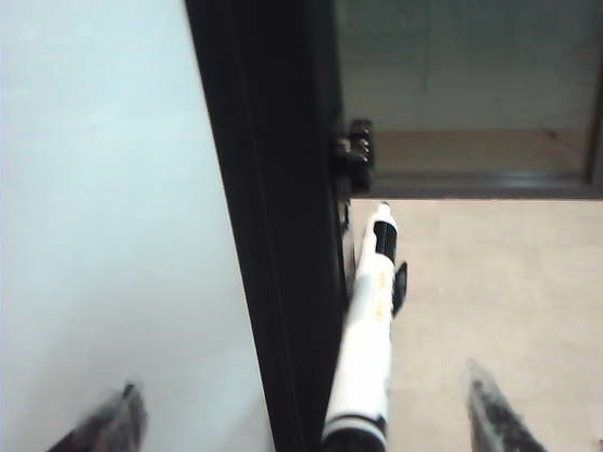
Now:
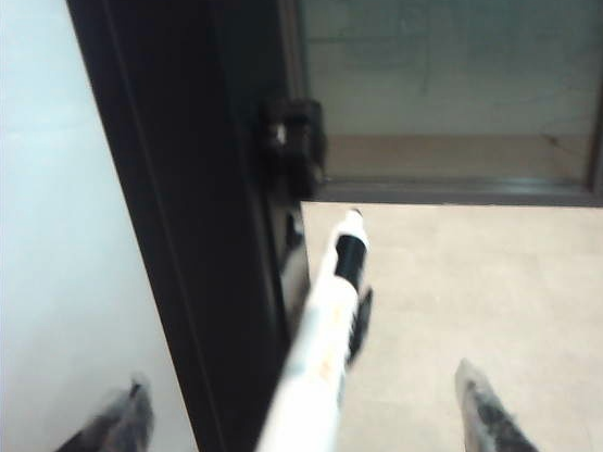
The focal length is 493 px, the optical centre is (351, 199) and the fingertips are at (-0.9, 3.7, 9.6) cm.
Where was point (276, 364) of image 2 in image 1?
[340, 315]
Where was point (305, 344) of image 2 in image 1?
[362, 299]
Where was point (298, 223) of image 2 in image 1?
[350, 211]
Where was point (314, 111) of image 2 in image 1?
[367, 127]
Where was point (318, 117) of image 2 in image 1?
[370, 132]
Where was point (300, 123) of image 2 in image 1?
[359, 137]
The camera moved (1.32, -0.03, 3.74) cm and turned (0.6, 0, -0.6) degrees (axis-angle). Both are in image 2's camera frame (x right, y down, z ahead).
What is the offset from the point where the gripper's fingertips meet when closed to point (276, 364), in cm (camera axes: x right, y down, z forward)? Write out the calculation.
Match in image 1: (340, 315)
Lens distortion: small
Corrected for the turn = (340, 315) rotated by (-0.6, 0, 0.6) degrees = (339, 320)
Parallax in x = 339 - 276 = 63 px
Pixels from centre = 339 - 351 = -12 px
Depth = (focal length * move right - pixels from centre * move ahead) / parallax = (493 * 1.32 - (-12) * 3.74) / 63 = (650.76 - (-44.88)) / 63 = 695.64 / 63 = 11.0 cm
Right of the camera = (x - centre x) * depth / focal length = (276 - 351) * 11.0 / 493 = -1.7 cm
Down from the camera = (y - centre y) * depth / focal length = (364 - 199) * 11.0 / 493 = 3.7 cm
Offset = (right, down, depth) - fingertips = (-1.7, 3.7, 11.0) - (-0.9, 3.7, 9.6) = (-0.8, 0.0, 1.4) cm
Between the fingers? maybe
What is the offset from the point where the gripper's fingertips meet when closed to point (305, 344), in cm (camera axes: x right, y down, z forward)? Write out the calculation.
Match in image 1: (362, 299)
Lens distortion: small
Corrected for the turn = (362, 299) rotated by (-0.6, 0, 0.6) degrees = (361, 304)
Parallax in x = 361 - 305 = 56 px
Pixels from centre = 361 - 351 = 10 px
Depth = (focal length * move right - pixels from centre * move ahead) / parallax = (493 * 1.32 - 10 * 3.74) / 56 = (650.76 - 37.4) / 56 = 613.36 / 56 = 11.0 cm
Right of the camera = (x - centre x) * depth / focal length = (305 - 351) * 11.0 / 493 = -1.0 cm
Down from the camera = (y - centre y) * depth / focal length = (344 - 199) * 11.0 / 493 = 3.2 cm
Offset = (right, down, depth) - fingertips = (-1.0, 3.2, 11.0) - (-0.9, 3.7, 9.6) = (-0.1, -0.5, 1.4) cm
Between the fingers? maybe
